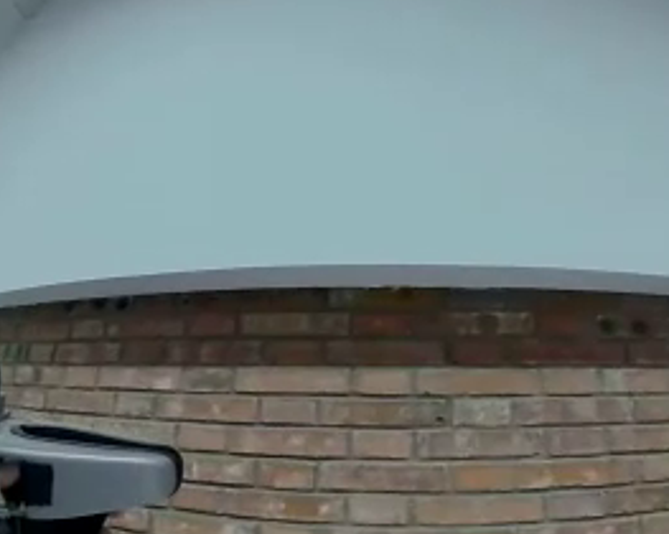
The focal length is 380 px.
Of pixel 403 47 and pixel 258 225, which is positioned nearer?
pixel 258 225

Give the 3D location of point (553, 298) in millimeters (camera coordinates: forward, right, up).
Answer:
(671, 422, -48)

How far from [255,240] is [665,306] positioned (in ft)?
2.694

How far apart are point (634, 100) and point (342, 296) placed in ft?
2.582

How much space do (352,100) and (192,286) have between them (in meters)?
0.487

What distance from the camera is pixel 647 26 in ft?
2.687

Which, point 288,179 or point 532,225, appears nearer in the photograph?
point 532,225

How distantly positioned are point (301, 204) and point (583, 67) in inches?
28.17

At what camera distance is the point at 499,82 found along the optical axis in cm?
77.3

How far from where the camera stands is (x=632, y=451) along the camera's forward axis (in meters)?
0.496

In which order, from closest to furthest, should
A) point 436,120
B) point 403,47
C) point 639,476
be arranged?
point 639,476 < point 436,120 < point 403,47

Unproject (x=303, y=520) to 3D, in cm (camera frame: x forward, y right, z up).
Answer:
(60.5, -7.9, -43.9)

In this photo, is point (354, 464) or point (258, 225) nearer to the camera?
point (354, 464)

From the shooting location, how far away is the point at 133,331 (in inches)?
34.78

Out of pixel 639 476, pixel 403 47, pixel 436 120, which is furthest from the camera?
pixel 403 47

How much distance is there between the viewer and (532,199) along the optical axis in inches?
24.59

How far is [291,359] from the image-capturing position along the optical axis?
0.750m

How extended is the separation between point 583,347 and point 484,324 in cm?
20.3

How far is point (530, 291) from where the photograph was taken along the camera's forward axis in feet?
2.268

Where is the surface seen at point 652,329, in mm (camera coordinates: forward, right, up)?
(588, 626, -97)

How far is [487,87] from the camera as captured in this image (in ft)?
2.530

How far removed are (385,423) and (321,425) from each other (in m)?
0.119

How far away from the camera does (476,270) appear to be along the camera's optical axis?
611mm
